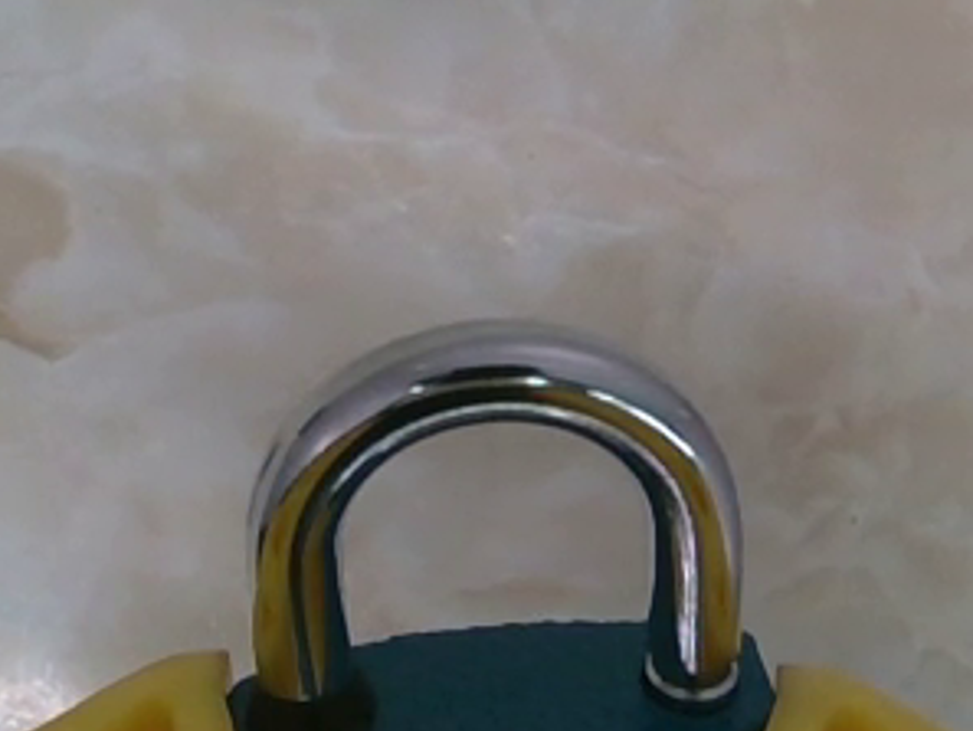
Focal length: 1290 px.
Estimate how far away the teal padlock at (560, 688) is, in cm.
8.6
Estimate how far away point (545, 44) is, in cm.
20.4
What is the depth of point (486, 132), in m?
0.204
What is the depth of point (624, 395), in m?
0.079
